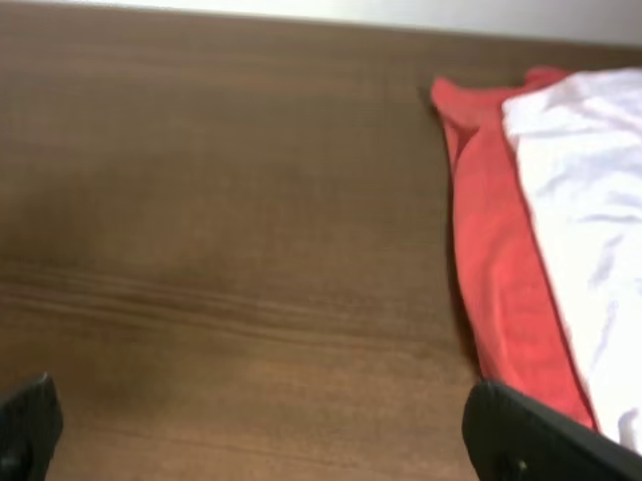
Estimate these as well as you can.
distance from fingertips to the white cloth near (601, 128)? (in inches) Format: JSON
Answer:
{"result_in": 17.4}
